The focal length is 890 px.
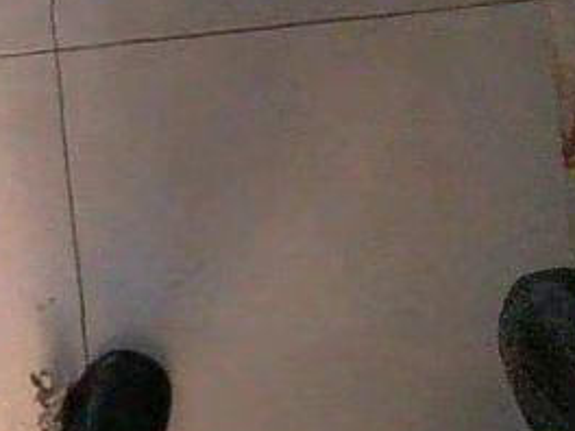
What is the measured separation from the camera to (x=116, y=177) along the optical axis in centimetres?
60.5

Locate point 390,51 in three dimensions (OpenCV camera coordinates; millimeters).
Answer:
(71, -117, 641)

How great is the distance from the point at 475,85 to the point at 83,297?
316 mm

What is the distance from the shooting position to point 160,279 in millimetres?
610

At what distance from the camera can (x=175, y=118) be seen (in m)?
0.61

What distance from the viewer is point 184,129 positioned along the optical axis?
612 millimetres

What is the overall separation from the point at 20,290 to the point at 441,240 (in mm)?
299

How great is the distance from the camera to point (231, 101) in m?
0.62

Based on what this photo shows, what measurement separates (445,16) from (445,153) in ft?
0.32

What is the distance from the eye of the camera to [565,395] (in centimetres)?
9.3

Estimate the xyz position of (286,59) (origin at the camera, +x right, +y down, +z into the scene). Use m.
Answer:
(-0.002, -0.110, 0.626)

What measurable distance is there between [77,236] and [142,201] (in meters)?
0.05

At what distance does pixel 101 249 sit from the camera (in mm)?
605

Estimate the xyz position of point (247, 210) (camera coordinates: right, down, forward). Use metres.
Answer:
(-0.029, -0.004, 0.619)

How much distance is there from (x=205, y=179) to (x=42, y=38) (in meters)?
0.15

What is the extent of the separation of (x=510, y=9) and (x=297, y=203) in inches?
8.13

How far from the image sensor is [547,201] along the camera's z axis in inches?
25.93

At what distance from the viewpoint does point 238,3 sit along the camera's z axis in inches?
24.40
